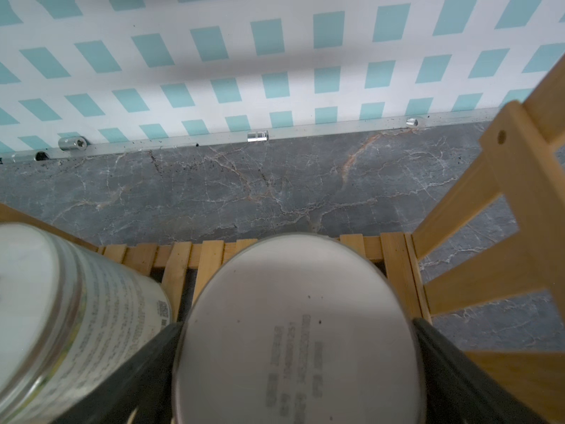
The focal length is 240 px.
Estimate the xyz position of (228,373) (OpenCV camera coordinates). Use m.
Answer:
(-0.018, 0.051, 0.083)

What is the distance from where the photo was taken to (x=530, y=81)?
26.8cm

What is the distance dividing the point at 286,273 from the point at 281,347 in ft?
0.079

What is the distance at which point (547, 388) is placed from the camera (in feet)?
0.267

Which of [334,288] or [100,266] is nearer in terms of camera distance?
[334,288]

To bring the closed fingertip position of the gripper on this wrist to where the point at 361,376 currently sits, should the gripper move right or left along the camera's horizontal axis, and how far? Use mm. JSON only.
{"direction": "right", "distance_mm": 20}

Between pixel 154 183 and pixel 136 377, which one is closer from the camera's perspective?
pixel 136 377

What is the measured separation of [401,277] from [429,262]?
41mm

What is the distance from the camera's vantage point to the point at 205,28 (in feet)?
0.769

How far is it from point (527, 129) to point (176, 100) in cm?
32.7

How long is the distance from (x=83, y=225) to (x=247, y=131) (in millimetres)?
216

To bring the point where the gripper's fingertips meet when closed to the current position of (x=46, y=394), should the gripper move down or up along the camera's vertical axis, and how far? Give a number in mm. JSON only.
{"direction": "down", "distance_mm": 29}

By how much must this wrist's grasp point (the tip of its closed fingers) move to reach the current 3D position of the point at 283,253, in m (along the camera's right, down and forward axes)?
(-0.005, -0.032, 0.003)

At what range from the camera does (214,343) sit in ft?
0.287

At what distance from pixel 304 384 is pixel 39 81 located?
1.311 feet

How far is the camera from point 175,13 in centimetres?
22.5

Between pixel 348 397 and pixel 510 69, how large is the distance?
0.370 metres

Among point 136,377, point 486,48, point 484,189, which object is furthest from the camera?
point 486,48

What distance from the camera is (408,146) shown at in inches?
10.32

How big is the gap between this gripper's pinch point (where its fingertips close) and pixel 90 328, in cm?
10.4

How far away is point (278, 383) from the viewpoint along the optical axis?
8.0cm

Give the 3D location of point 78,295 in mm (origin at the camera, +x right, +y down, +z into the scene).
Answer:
(-96, 37, 119)

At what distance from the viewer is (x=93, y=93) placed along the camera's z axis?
295 mm

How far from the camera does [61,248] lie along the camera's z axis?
0.398 ft

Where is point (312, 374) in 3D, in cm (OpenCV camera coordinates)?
(1.0, 5.0, 8.0)

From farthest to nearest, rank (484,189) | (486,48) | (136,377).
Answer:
(486,48) > (484,189) > (136,377)

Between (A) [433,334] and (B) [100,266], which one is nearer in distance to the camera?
(A) [433,334]
